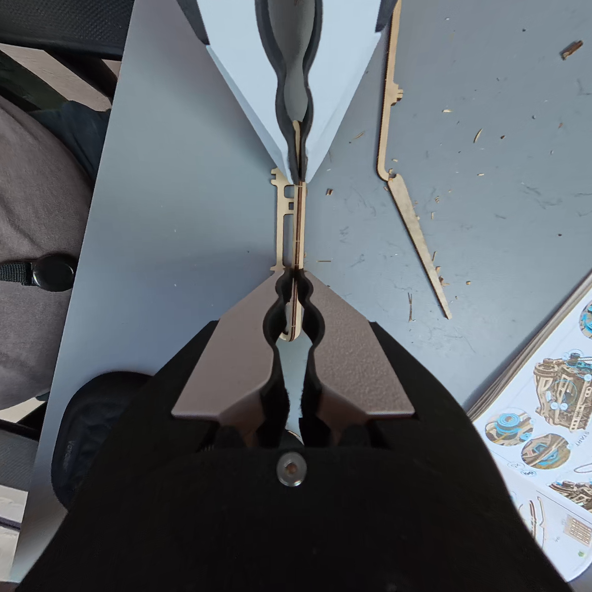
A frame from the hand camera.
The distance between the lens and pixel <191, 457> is 0.052 m.
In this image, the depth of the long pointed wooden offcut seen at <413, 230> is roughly 0.150 m.
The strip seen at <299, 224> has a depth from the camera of 0.149 m.
